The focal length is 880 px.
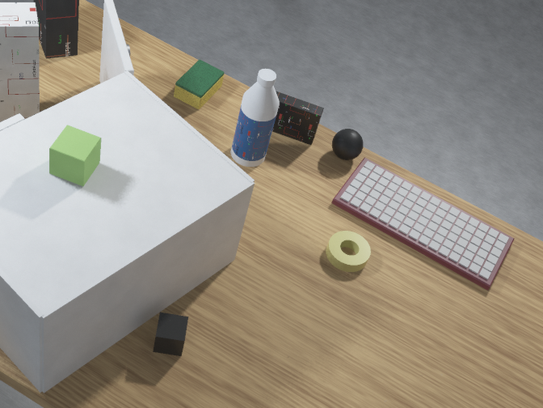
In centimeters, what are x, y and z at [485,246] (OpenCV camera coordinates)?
(36.6, 7.3, 149.8)

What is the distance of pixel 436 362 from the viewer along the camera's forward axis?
1.34m

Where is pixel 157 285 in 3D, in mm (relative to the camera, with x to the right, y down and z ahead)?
(-160, 115, 1241)

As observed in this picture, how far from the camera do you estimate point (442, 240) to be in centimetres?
148.9

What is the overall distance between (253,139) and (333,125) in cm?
150.8

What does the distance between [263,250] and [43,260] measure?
0.42 m

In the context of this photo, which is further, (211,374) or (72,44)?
(72,44)

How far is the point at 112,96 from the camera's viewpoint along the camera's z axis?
4.339ft

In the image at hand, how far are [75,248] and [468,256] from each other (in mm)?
679

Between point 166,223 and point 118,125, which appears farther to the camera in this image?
point 118,125

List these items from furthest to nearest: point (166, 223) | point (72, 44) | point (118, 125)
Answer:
point (72, 44) → point (118, 125) → point (166, 223)

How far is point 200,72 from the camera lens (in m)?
1.62

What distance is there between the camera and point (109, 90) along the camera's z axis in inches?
52.37

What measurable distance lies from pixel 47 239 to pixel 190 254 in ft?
0.70

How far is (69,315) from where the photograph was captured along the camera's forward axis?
1.10 metres

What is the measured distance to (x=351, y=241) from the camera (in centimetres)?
144.8

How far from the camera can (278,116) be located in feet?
5.17
